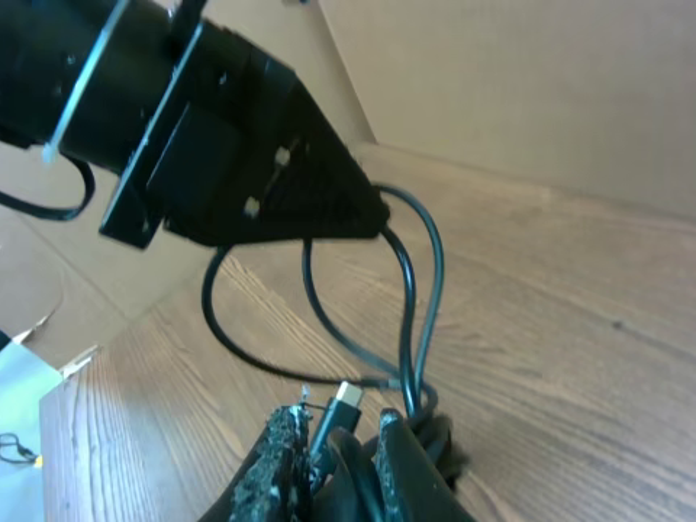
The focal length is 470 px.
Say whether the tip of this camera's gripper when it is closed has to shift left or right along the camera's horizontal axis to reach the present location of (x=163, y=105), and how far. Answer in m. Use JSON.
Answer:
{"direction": "left", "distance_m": 0.050}

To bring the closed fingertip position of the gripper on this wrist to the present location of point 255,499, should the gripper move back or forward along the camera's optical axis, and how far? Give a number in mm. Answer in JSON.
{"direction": "back", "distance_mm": 35}

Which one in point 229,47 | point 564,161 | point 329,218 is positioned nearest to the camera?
point 229,47

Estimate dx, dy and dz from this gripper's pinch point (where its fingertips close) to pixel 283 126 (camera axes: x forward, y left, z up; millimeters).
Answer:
(56, 21, 77)

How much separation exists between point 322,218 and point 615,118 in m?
0.473

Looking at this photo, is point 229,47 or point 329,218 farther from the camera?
point 329,218

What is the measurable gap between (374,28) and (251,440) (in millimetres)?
642

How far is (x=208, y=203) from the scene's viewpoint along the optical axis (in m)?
0.148

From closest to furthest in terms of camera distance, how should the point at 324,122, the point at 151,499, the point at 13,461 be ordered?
the point at 324,122 → the point at 151,499 → the point at 13,461

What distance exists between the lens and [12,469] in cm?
219.6

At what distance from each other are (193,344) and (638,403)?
2.045 ft

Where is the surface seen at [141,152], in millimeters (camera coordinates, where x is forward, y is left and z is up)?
(127, 56, 29)

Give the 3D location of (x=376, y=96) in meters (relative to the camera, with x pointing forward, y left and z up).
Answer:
(0.890, -0.054, 0.312)

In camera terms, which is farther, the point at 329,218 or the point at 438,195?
the point at 438,195

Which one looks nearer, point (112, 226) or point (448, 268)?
point (112, 226)

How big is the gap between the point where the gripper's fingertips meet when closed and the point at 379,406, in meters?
0.453

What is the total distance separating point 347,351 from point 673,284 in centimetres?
37.2

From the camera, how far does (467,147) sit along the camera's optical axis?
0.762 meters

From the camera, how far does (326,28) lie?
36.19 inches

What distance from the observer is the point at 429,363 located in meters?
0.541

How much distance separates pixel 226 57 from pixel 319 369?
1.709 feet

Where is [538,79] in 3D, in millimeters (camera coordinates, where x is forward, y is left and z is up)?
(567, -232, 222)

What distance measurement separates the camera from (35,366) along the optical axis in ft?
9.262

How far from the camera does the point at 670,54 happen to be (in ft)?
1.416

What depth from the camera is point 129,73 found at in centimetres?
13.3

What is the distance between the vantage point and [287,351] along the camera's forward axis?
657 mm

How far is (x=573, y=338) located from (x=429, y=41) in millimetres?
456
